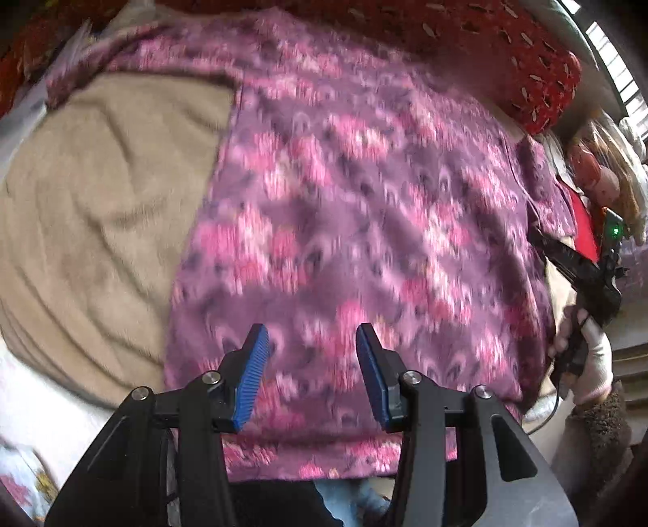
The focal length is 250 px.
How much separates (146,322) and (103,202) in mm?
89

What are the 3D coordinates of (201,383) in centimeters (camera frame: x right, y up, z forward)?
(-3.7, -3.7, 7.0)

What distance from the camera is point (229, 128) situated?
6.18 inches

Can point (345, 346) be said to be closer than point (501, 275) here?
Yes

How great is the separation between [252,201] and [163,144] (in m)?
0.088

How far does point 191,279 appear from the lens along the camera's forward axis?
127mm

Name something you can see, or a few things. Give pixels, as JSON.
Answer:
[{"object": "dark red patterned cushion", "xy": [506, 53]}, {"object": "tan blanket", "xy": [96, 210]}, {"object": "printed cloth", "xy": [24, 486]}]

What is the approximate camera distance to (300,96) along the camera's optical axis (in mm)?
181

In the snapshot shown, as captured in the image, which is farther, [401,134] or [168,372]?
[401,134]

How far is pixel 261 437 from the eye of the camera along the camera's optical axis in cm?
11.8

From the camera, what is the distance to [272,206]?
150 mm

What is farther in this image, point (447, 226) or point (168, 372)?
point (447, 226)

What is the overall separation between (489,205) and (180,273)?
27.7cm

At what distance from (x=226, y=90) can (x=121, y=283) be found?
0.176 m

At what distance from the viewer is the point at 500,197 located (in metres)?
0.219

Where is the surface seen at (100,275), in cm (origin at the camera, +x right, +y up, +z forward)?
(-13.0, -0.3, 11.1)

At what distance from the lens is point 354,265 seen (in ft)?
0.494

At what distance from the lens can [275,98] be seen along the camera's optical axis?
0.173 metres
